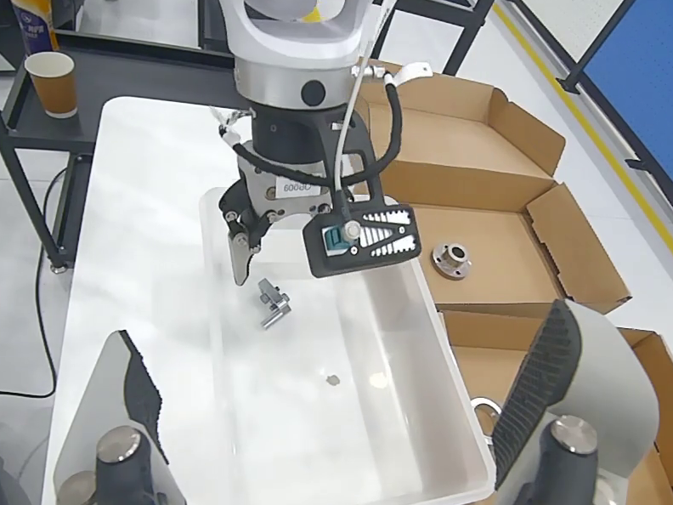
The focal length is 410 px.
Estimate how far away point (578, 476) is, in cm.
6.8
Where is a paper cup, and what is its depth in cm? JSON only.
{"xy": [52, 69], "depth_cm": 65.5}
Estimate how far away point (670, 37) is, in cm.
187.2
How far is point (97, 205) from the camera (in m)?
0.41
